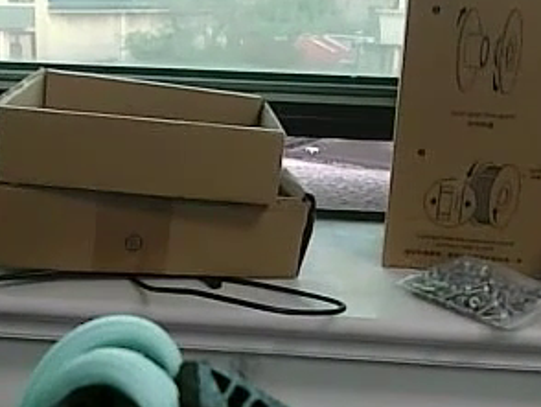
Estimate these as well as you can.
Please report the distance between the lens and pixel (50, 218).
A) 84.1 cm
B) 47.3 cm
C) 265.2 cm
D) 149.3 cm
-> B
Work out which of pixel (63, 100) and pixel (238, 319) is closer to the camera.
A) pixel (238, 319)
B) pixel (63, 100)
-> A
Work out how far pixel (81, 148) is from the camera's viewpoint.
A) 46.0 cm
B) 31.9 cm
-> A
